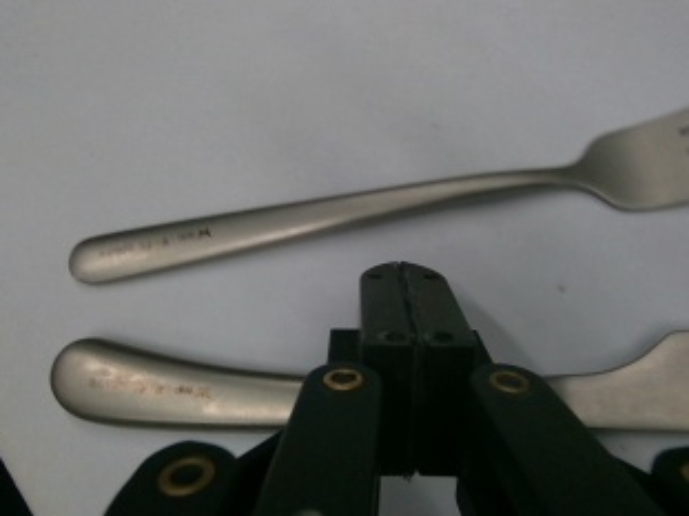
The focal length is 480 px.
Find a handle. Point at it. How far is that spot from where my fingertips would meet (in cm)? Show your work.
Where the fingertips would meet: at (387, 293), depth ≈ 11.2 cm
Handle: at (116, 255), depth ≈ 12.5 cm
Ahead = object depth - fingertip depth = 12.5 - 11.2 = 1.3 cm
Right of the fingertips ≈ -7.0 cm
Down from the fingertips ≈ -0.9 cm
Distance = √(ahead² + right² + down²) = √(1.3² + (-7.0)² + (-0.9)²) = 7.2 cm
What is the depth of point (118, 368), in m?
0.116
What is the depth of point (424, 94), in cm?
13.1
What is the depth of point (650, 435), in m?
0.083
